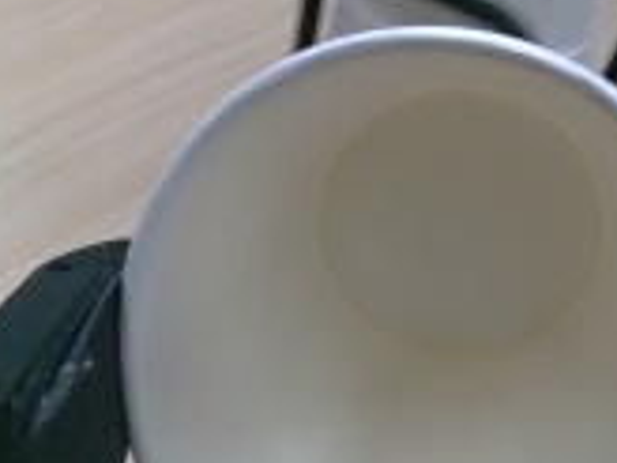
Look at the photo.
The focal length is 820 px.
The camera is separated from the cup at column 442, row 393 by 118 mm.
From where the picture was taken, the spot at column 159, row 239 is about 88 mm away.
In the real scene, the cup at column 442, row 393 and the spot at column 295, row 227 are separated by 32 mm, point to point.
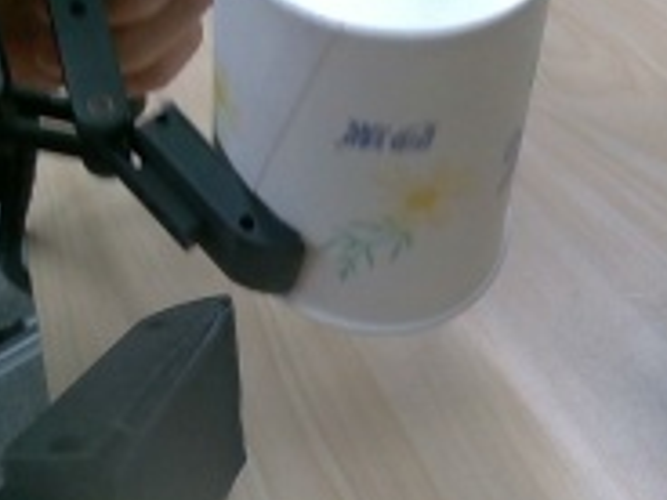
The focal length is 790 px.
The camera is separated from the spot at column 117, row 157 by 160 mm.
From where the picture was taken, the spot at column 549, row 204 is about 278 mm away.
In the real scene, the spot at column 549, row 204 and the held cup at column 382, row 92 are separated by 175 mm, point to point.
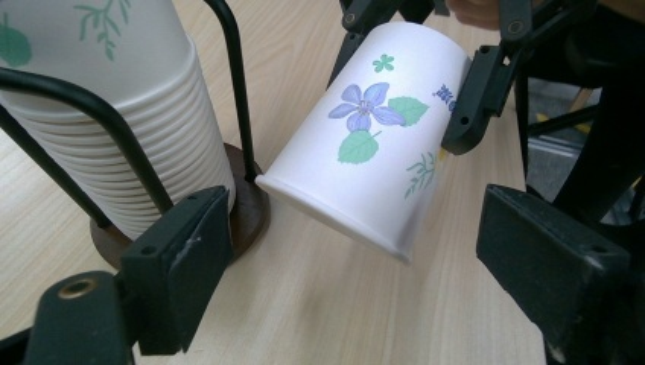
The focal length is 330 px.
The camera is separated from the spot at column 324, row 192 by 102 mm.
From where the picture was taken, the cup at column 365, row 145 is about 108 mm away.
In the real scene, the spot at column 207, row 143 and the cup at column 365, row 145 are separated by 88 mm, point to point.
